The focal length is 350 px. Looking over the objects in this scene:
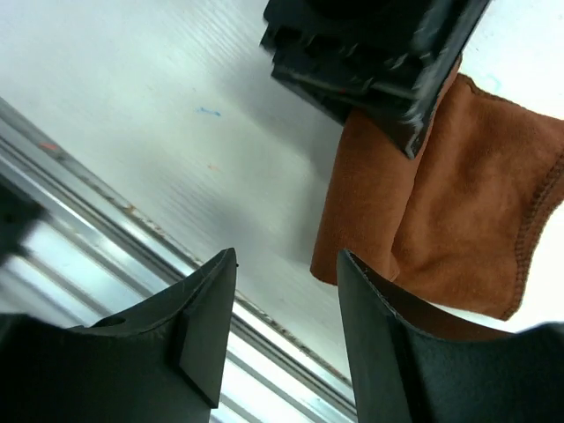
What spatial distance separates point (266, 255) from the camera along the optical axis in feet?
0.796

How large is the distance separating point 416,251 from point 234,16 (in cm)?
19.6

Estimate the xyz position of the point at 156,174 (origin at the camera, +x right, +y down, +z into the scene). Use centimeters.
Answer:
(-8.8, -2.8, 23.0)

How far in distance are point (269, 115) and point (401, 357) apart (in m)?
0.193

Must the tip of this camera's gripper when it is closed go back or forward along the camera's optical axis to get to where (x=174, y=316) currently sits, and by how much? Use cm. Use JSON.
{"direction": "back", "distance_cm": 7.1}

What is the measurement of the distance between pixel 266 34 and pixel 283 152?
93mm

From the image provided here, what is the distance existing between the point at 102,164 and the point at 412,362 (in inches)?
9.00

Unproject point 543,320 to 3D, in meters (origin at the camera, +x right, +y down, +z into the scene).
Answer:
(0.196, 0.080, 0.264)

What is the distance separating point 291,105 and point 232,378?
0.196m

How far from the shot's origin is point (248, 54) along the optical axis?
22.6cm

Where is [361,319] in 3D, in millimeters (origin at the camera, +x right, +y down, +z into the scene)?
(22, 31, 104)

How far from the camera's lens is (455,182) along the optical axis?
234 mm

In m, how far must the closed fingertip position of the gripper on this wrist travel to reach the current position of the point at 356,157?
0.071

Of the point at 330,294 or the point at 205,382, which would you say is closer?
the point at 205,382

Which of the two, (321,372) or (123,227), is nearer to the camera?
(123,227)

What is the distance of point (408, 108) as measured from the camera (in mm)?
128

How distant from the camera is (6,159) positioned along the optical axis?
0.220 meters

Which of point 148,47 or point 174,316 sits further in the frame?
point 148,47

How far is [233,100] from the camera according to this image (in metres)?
0.228

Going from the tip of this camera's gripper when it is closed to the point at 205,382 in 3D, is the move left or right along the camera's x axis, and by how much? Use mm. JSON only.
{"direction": "left", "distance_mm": 22}

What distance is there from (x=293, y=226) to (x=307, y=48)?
12.7cm

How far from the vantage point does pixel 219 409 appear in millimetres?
249

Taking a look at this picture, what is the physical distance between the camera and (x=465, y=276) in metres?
0.237

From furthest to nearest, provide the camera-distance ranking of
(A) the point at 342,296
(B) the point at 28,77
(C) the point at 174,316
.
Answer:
(B) the point at 28,77 > (A) the point at 342,296 > (C) the point at 174,316

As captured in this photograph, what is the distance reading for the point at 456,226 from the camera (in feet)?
0.777

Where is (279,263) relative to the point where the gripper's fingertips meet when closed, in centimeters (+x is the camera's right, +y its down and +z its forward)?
(-0.5, 1.5, 9.5)

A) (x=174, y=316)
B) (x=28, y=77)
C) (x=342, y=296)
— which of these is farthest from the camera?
(x=28, y=77)
